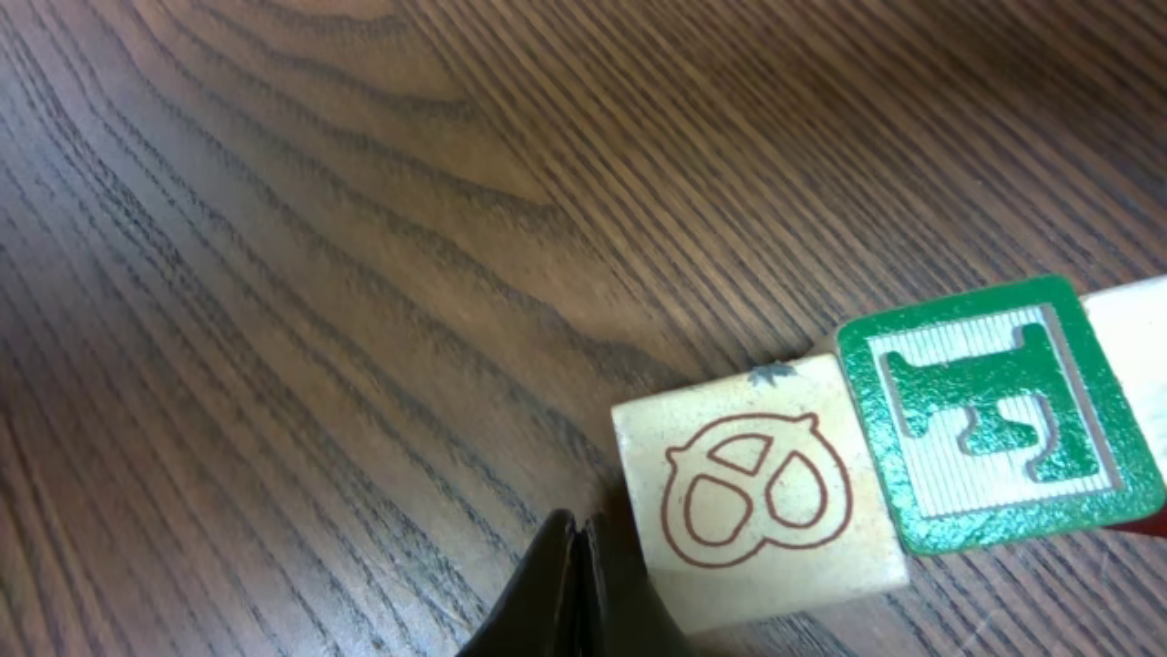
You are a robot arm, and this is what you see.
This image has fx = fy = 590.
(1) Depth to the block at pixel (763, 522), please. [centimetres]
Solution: The camera is 7.2 centimetres from the block at pixel (763, 522).
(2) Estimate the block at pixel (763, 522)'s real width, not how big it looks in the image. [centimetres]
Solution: The block at pixel (763, 522): about 3.0 centimetres.
